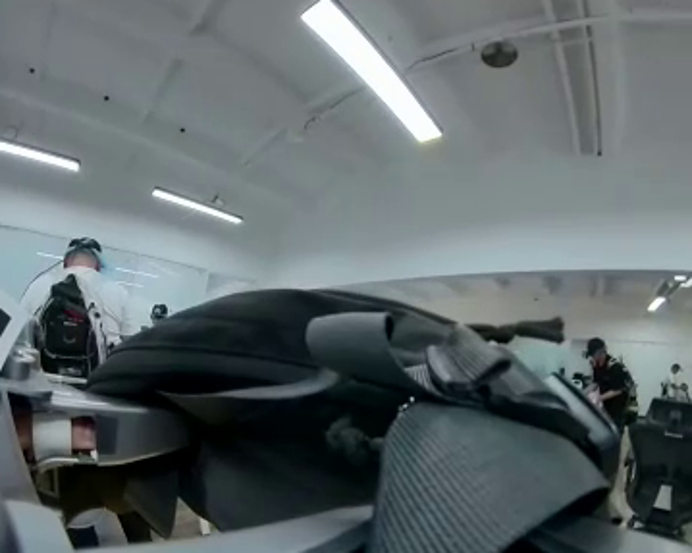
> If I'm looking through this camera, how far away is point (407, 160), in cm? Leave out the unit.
388.2
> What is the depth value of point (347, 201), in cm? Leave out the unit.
475.8
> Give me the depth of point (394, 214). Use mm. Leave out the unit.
4003
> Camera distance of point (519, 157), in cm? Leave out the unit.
292.9
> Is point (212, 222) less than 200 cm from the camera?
No
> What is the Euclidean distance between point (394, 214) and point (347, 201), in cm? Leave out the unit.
102.6
